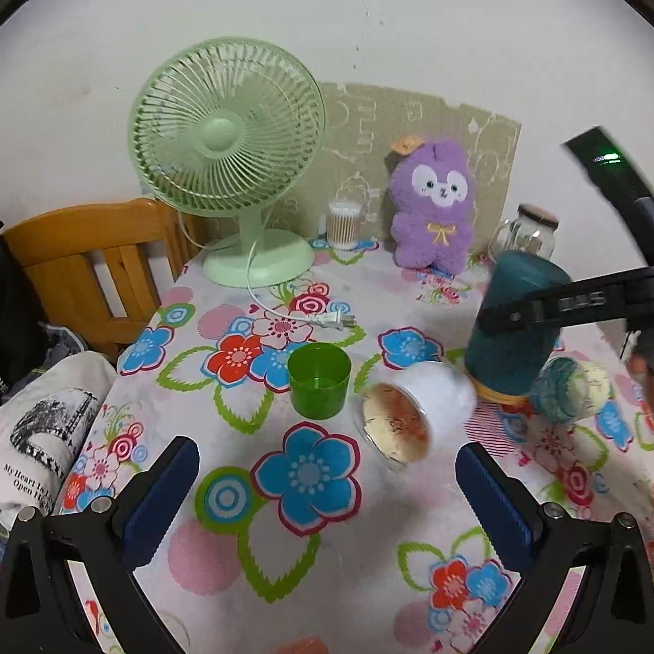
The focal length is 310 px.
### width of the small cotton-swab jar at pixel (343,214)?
5.3 centimeters

